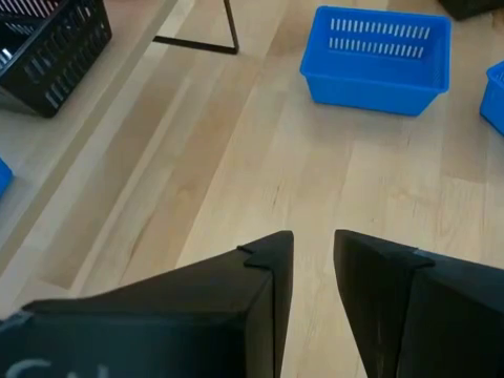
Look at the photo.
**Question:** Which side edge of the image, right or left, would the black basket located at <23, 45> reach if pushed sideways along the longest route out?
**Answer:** right

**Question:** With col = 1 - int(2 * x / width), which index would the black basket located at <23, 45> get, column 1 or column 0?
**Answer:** column 1

